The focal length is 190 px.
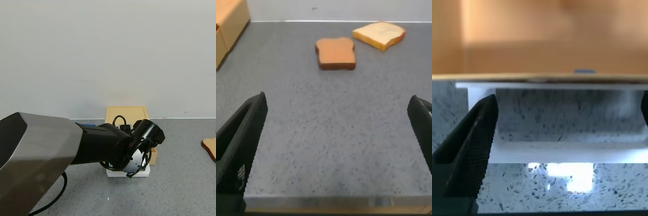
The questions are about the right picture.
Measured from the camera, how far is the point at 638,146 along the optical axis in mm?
141

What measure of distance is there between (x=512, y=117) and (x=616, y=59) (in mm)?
101

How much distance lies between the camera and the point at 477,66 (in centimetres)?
16.3

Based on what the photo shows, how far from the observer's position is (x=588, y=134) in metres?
0.171

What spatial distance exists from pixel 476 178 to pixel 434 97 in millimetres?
115

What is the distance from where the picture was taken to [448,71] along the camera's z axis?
0.145 meters

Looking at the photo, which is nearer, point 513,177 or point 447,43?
point 447,43

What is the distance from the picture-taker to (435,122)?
0.177 metres

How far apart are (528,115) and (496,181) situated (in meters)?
0.068

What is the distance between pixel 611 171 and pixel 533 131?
0.264 ft

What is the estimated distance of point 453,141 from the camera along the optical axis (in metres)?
0.083

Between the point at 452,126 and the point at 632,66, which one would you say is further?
the point at 452,126

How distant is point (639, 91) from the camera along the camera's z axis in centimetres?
16.4

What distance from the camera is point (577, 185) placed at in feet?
0.579

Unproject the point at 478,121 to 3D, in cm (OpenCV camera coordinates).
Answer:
(-2.9, 0.6, 9.3)

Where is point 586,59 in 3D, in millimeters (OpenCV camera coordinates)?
(38, -40, 157)

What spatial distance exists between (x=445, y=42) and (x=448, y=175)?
107 mm

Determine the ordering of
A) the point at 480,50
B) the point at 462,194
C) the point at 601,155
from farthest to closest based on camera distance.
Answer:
the point at 480,50, the point at 601,155, the point at 462,194

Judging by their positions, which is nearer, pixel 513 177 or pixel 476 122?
pixel 476 122

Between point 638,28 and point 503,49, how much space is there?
0.371 ft

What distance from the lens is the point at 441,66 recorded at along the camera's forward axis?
0.137m

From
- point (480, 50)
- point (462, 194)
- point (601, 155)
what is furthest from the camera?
point (480, 50)

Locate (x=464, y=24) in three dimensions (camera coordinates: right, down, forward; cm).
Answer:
(-6.1, -6.8, 16.2)
